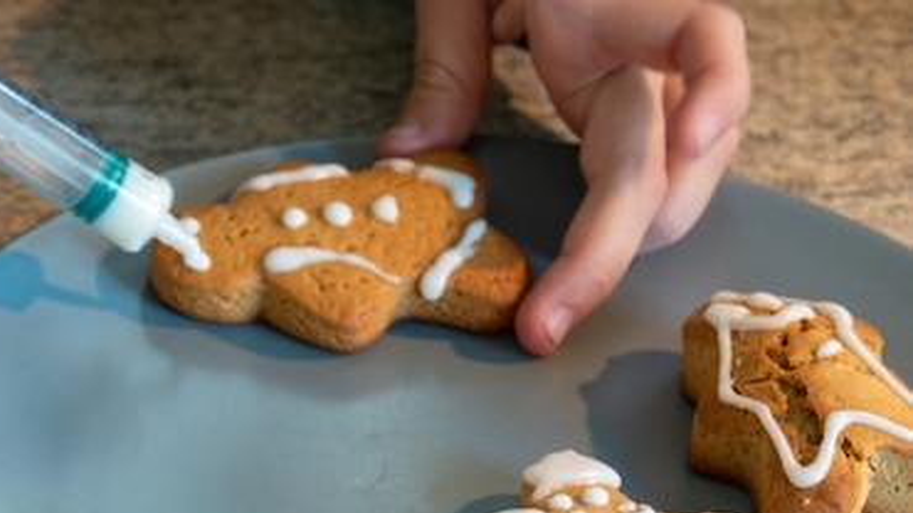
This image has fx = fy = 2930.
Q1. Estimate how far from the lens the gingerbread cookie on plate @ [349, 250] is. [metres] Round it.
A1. 0.70

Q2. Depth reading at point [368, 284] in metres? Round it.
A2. 0.69

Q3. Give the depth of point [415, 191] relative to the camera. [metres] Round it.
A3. 0.72

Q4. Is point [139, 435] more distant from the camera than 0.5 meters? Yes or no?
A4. yes

